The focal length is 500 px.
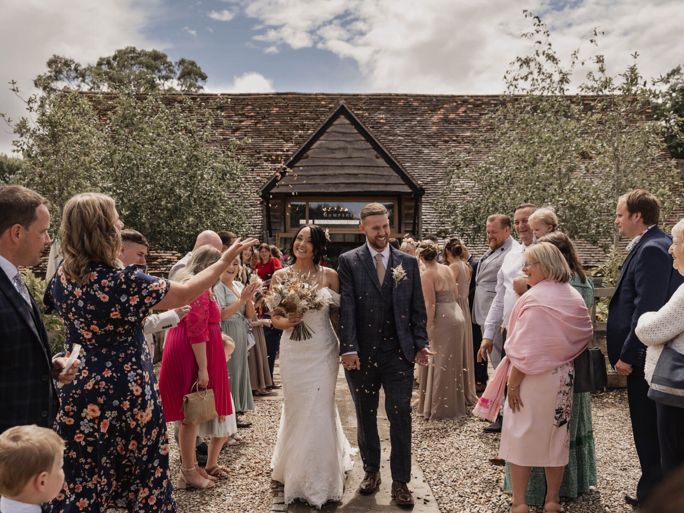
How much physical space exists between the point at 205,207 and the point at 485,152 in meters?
10.8

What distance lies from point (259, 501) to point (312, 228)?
242 centimetres

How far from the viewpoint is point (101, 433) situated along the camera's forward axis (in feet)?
8.80

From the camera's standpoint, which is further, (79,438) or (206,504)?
(206,504)

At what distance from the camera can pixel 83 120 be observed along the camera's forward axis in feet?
38.0

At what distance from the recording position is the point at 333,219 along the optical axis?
649 inches

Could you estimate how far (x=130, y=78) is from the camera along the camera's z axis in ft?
45.9

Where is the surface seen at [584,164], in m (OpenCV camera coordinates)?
(6.02, -2.27, 12.43)

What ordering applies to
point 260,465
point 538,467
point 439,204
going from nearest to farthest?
point 538,467 → point 260,465 → point 439,204

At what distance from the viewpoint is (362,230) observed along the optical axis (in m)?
4.65

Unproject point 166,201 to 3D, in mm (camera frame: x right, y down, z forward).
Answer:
(-4368, -1377, 12603)

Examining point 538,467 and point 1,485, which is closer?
point 1,485

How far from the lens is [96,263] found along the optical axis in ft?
8.66

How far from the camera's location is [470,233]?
15.6 meters

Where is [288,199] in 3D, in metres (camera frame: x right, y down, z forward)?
(-1.78, -1.88, 16.69)

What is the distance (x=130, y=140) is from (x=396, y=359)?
11.0 metres

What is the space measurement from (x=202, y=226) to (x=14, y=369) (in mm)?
10873

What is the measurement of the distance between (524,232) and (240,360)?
12.4ft

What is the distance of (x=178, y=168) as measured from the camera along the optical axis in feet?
41.9

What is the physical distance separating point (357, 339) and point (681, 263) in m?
2.50

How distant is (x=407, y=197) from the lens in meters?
16.7

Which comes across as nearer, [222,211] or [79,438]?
[79,438]

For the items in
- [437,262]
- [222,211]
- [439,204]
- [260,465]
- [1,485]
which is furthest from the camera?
[439,204]
